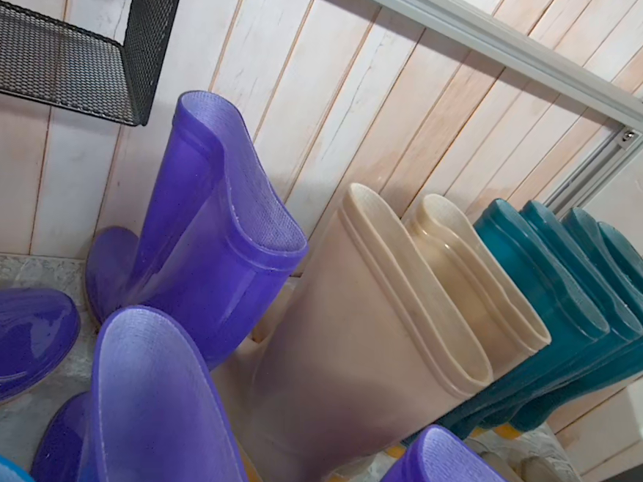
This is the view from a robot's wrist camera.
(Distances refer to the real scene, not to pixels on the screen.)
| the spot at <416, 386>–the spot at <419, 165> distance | 42 cm |
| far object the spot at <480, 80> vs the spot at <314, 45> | the spot at <480, 80> |
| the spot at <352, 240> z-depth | 35 cm |
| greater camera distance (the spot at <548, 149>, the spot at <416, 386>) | the spot at <548, 149> |
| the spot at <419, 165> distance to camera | 69 cm |
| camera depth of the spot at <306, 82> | 54 cm |
